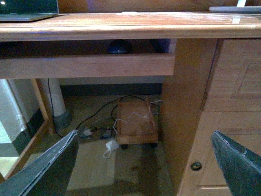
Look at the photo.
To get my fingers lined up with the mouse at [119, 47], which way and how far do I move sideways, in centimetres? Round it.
left by 3
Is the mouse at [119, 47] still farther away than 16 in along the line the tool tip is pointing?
no
